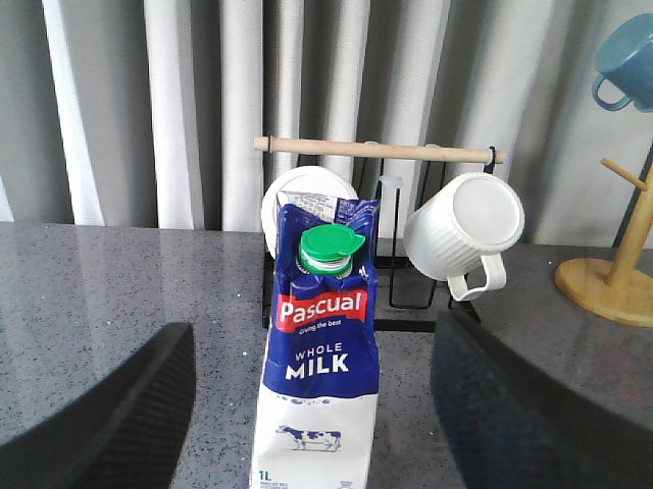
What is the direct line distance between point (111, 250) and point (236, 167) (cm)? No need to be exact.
Around 18 cm.
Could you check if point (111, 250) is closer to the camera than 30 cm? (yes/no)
No.
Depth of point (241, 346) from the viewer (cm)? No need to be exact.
Around 47 cm.
